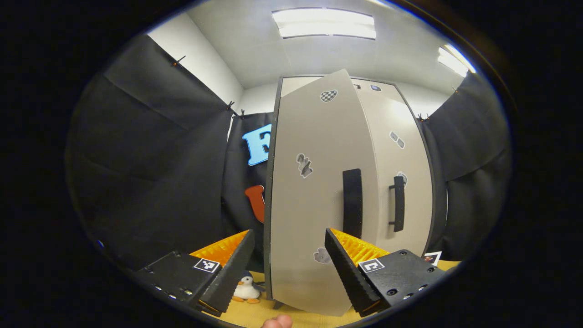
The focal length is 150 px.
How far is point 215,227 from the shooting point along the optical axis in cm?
79.3

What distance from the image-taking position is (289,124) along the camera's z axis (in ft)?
1.22

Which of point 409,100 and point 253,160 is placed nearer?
point 253,160

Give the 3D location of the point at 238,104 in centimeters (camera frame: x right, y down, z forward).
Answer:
(-80.7, -102.2, 183.2)

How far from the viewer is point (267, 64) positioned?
4.738ft

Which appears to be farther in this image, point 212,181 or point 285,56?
point 285,56

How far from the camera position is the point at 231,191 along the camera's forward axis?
960 millimetres

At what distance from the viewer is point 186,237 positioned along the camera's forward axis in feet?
1.72

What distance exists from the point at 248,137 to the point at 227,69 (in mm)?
1387

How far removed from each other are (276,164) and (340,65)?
190.5 centimetres

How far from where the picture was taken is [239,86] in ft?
5.96

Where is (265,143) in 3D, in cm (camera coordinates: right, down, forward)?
(-21.8, -19.4, 107.0)

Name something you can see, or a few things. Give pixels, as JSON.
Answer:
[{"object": "toy penguin", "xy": [246, 289]}]

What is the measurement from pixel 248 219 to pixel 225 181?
350 mm

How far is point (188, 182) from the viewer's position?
2.118ft

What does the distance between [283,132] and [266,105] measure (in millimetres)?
1606

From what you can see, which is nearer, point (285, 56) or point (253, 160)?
point (253, 160)

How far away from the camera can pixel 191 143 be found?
68.8 centimetres
